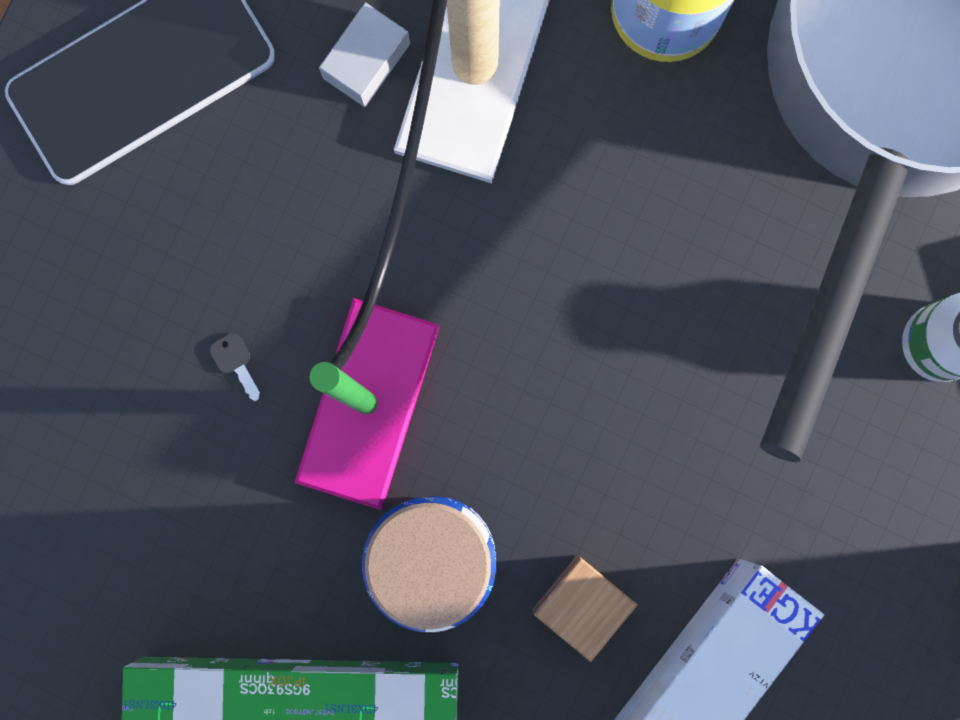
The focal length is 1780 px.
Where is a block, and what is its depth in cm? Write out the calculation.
Position in the image: (365, 54)
Edges: (340, 89), (390, 19)
Span in pixels = sqrt((390 - 340)**2 + (89 - 19)**2) = 86 px
Actual span ~ 4.9 cm
Distance = focal length * actual span / span in pixels = 1780 * 4.9 / 86 = 101.4 cm
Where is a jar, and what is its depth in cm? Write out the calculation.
Position in the image: (429, 564)
Edges: (429, 496), (429, 631)
Span in pixels = 631 - 496 = 135 px
Actual span ~ 7.0 cm
Distance = focal length * actual span / span in pixels = 1780 * 7.0 / 135 = 92.3 cm
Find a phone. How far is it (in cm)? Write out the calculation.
Position in the image: (135, 80)
Edges: (30, 138), (249, 8)
Span in pixels = sqrt((249 - 30)**2 + (138 - 8)**2) = 255 px
Actual span ~ 14.6 cm
Distance = focal length * actual span / span in pixels = 1780 * 14.6 / 255 = 101.9 cm
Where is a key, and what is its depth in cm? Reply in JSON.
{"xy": [235, 361], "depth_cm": 101.5}
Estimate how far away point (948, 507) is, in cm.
101.1
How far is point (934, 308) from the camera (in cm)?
96.3
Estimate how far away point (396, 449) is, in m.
1.000
